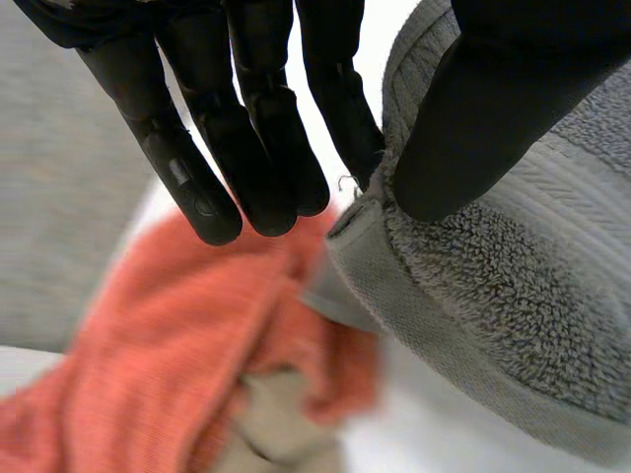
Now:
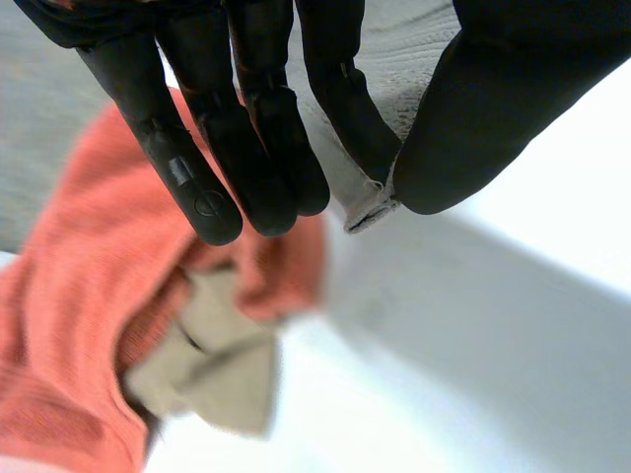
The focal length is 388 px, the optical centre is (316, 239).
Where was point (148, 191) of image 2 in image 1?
[201, 301]
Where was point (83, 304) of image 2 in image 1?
[140, 418]
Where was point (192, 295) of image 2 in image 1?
[251, 401]
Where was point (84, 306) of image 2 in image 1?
[141, 420]
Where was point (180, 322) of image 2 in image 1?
[241, 430]
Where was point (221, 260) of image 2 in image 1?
[279, 365]
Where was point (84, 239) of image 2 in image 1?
[138, 352]
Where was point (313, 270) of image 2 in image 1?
[371, 371]
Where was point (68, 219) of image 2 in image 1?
[121, 332]
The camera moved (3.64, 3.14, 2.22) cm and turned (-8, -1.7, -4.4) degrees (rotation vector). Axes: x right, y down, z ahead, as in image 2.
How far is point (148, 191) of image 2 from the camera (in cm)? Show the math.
Match in image 1: (201, 301)
Lens distortion: small
Corrected for the turn = (201, 301) rotated by (8, 1.7, 4.4) degrees = (212, 238)
Disparity in x = 212 − 148 = 64 px
Pixels from centre = 212 − 316 = -104 px
Depth = (focal length × move right − pixels from centre × move ahead) ÷ disparity = (388 × 3.64 − (-104) × 2.22) ÷ 64 = (1412.32 − (-230.88)) ÷ 64 = 1643.2 ÷ 64 = 25.7 cm
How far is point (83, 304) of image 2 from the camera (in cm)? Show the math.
Match in image 1: (140, 418)
Lens distortion: small
Corrected for the turn = (140, 418) rotated by (8, 1.7, 4.4) degrees = (152, 342)
Disparity in x = 152 − 83 = 69 px
Pixels from centre = 152 − 316 = -164 px
Depth = (focal length × move right − pixels from centre × move ahead) ÷ disparity = (388 × 3.64 − (-164) × 2.22) ÷ 69 = (1412.32 − (-364.08)) ÷ 69 = 1776.4 ÷ 69 = 25.7 cm
